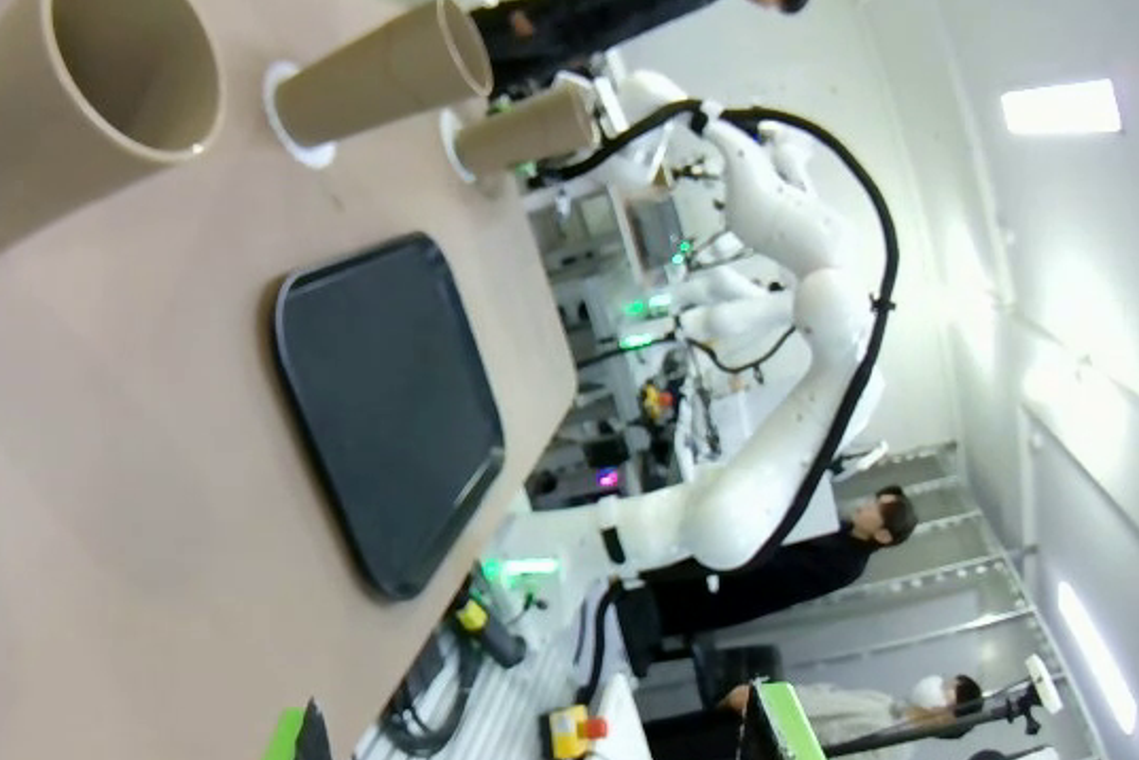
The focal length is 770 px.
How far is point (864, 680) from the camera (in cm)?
352.5
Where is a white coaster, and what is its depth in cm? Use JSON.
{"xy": [319, 158], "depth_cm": 61.8}
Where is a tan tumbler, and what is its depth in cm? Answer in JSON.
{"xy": [88, 41], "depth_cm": 24.2}
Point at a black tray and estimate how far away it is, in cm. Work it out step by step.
Position in the image: (376, 349)
Edges: (343, 261), (447, 551)
Size in pixels = √((447 - 343)² + (551 - 261)²) = 308 px
True size ≈ 26.2 cm
Depth = focal length · true size / size in pixels = 770 · 26.2 / 308 = 65.5 cm
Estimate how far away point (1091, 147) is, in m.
2.315
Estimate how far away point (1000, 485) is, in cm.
393.6
